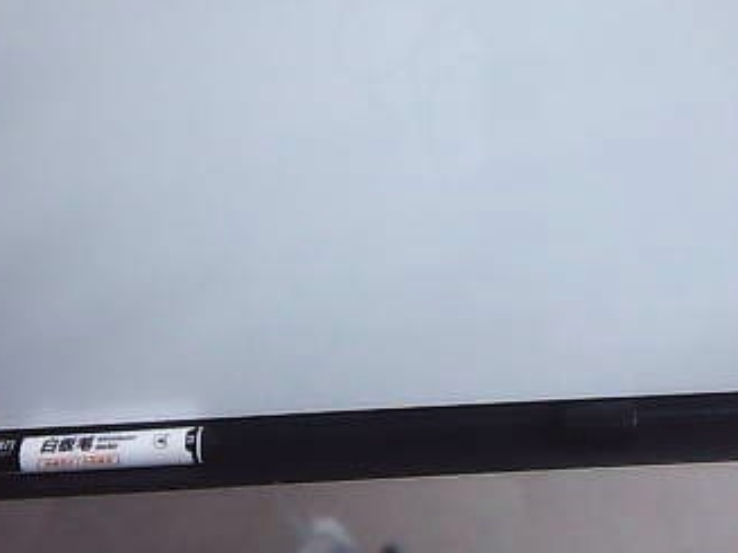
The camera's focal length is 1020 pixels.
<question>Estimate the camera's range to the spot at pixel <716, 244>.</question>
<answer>41.3 cm</answer>
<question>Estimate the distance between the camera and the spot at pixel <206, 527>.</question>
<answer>45.1 cm</answer>
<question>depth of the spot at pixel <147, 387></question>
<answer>46.4 cm</answer>
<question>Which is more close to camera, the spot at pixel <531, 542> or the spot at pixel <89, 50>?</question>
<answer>the spot at pixel <89, 50></answer>
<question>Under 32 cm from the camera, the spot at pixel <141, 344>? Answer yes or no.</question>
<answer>no</answer>
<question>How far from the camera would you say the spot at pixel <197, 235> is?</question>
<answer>42.1 cm</answer>
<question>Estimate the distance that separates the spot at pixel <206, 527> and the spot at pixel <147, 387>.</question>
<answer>6.5 cm</answer>
